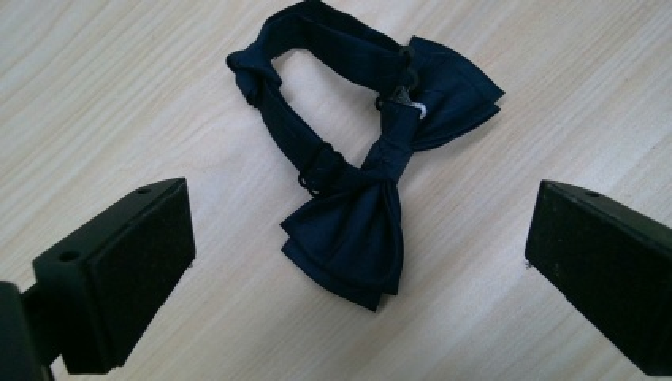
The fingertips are 47 millimetres off the table.
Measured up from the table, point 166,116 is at 0 millimetres.
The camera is 158 millimetres above the table.
